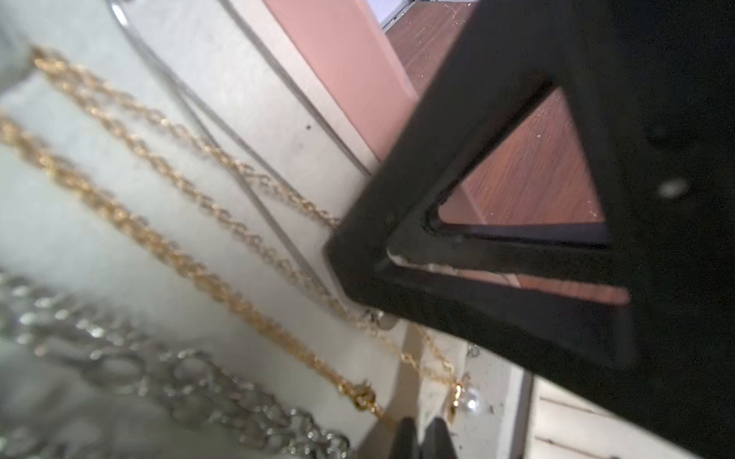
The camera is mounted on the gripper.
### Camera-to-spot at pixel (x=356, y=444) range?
10.2cm

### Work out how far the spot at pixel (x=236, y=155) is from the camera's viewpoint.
8.4cm

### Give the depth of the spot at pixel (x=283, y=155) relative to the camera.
8.9cm

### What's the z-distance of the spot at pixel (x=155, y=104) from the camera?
7.2cm

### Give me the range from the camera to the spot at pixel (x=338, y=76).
8.9cm

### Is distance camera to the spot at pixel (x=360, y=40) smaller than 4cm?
No

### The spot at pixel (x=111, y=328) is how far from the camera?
7.2cm

